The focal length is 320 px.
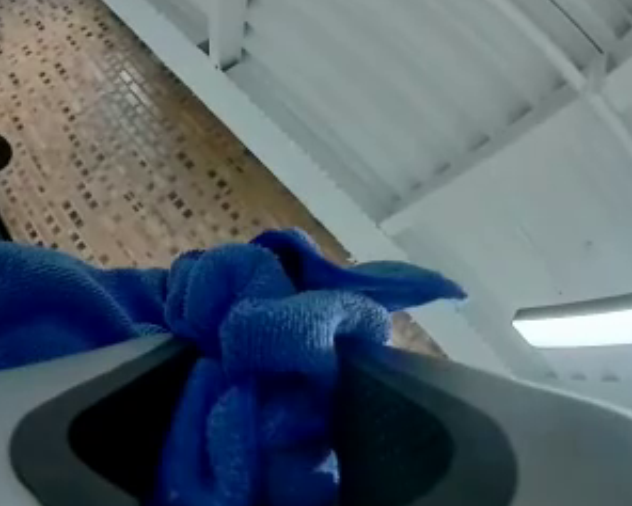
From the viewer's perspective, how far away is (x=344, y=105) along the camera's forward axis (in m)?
1.695

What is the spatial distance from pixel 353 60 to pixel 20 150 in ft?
6.658

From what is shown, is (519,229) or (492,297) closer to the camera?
(519,229)

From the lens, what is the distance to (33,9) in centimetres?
152.8

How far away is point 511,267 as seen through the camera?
5.436 ft

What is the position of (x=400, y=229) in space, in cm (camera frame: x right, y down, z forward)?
(48.8, -12.7, 187.9)

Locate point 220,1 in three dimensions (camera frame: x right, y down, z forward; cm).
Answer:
(-49.8, -138.5, 139.3)

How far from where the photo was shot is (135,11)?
1.700 meters

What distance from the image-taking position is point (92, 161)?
4.974ft

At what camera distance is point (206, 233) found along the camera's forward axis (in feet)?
5.283

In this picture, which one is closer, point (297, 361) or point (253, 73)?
point (297, 361)

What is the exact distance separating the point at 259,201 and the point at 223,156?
0.338 m

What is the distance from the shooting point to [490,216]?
5.026ft

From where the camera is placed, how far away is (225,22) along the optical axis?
153.3cm

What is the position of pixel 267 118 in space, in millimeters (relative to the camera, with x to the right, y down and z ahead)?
(-278, -801, 1804)

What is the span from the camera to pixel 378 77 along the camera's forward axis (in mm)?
1422

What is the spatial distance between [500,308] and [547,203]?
860mm

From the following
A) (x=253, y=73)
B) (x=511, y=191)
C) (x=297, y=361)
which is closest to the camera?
(x=297, y=361)

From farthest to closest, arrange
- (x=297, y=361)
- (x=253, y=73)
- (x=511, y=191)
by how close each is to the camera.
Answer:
(x=253, y=73) > (x=511, y=191) > (x=297, y=361)

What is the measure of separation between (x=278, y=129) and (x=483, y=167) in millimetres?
1131

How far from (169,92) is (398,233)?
64.53 inches

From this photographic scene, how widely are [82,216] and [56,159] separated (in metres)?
0.428

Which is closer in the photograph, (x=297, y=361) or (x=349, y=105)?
(x=297, y=361)
